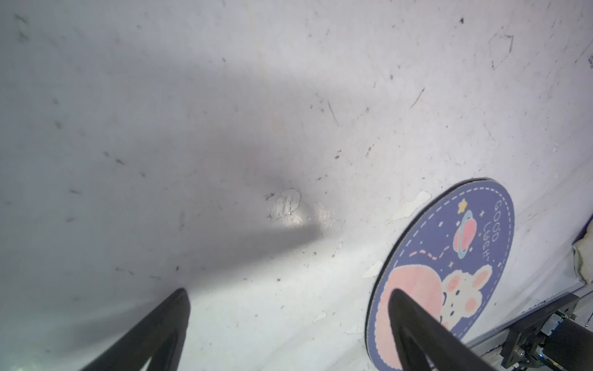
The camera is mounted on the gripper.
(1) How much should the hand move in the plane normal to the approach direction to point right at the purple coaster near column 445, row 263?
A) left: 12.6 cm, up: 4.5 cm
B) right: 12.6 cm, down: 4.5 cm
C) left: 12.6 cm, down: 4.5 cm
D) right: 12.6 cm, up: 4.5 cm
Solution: B
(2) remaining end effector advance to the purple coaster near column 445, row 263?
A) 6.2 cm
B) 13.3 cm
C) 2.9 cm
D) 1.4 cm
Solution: A
